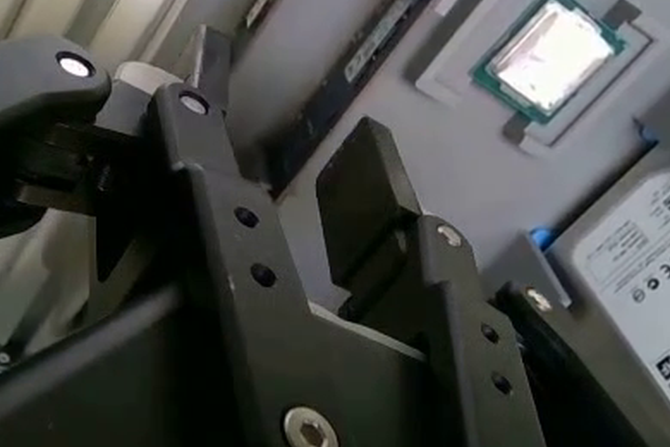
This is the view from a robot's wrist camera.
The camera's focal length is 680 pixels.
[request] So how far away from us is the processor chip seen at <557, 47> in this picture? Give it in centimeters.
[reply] The depth is 21.4 centimeters.
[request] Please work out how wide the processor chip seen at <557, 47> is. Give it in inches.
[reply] Just about 1.5 inches.
